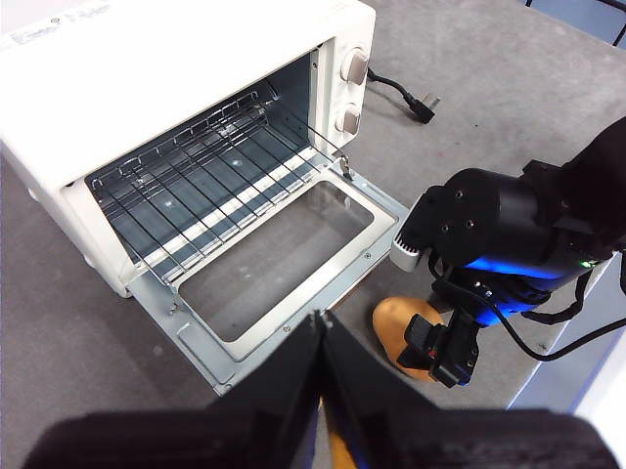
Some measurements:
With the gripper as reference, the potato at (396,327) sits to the right.
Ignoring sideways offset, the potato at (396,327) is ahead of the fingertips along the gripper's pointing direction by 0.270 m.
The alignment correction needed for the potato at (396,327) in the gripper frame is 0.074 m to the right and 0.166 m down.
